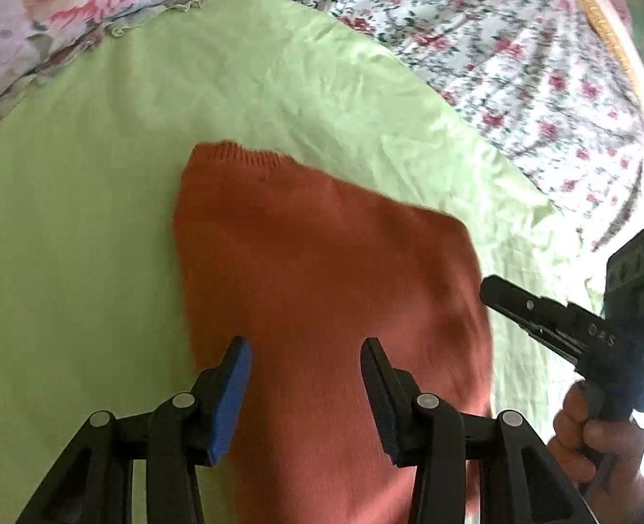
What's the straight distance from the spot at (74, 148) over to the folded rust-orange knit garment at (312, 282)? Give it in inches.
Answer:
7.7
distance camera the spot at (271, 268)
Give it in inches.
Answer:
6.3
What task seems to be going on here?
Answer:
A knitted garment is being folded on a bed.
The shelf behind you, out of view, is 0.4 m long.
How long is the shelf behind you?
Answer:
0.4 m long
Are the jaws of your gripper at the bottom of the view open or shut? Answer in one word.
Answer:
Open
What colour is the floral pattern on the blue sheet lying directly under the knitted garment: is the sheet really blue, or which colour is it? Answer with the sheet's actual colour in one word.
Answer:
Green
